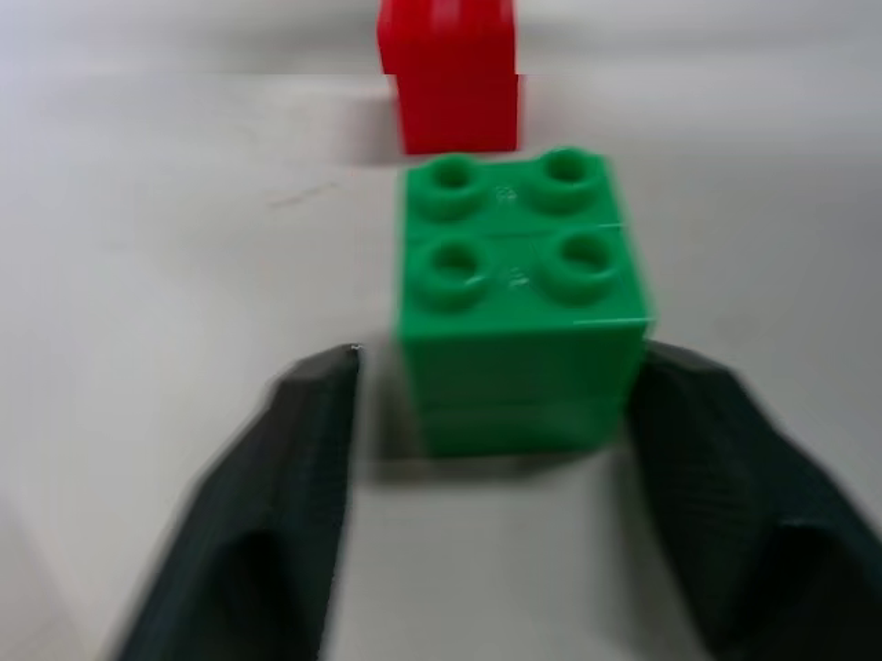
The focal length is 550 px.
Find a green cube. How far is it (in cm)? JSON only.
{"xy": [525, 310], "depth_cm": 7.2}
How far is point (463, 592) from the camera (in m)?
0.083
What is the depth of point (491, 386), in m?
0.080
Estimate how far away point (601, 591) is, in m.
0.081
